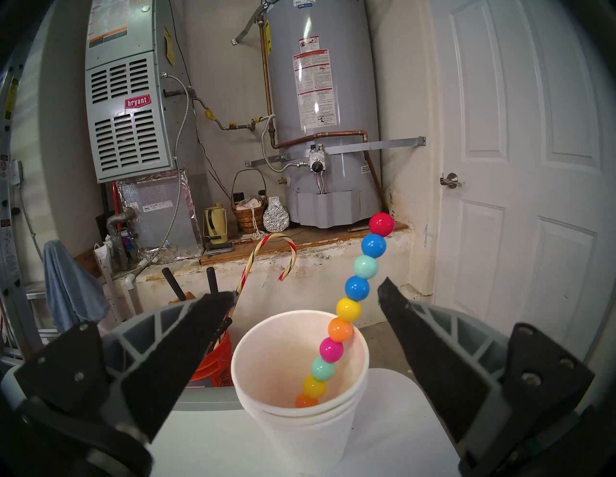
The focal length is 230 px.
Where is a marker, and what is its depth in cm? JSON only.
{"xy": [353, 309], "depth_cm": 16.2}
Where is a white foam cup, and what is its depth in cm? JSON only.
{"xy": [300, 416], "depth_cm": 11.1}
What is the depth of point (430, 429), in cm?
18.3
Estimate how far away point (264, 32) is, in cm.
119.5
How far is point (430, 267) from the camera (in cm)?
119.4
